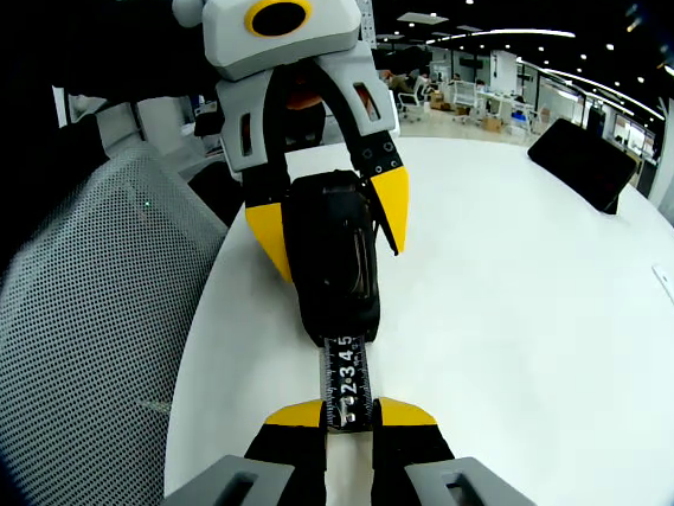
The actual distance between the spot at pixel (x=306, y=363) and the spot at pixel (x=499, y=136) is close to 346.1cm.
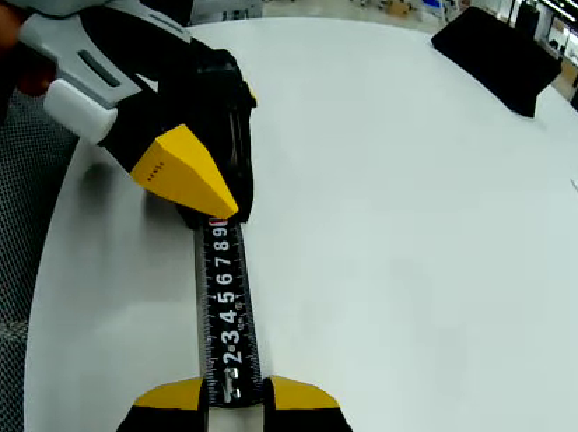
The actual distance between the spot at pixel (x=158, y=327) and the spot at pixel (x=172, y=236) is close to 5.5cm.
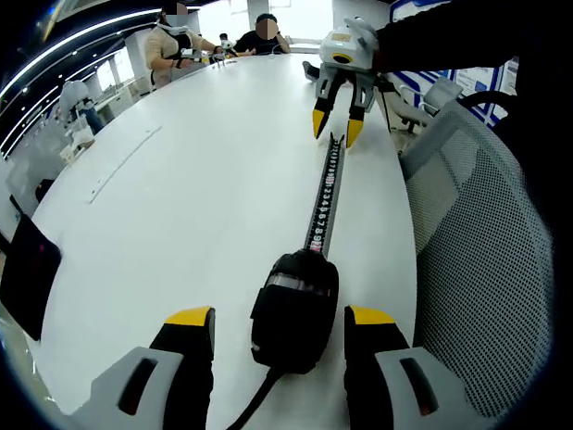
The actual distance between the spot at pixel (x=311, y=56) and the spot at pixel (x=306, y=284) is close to 165.9cm.
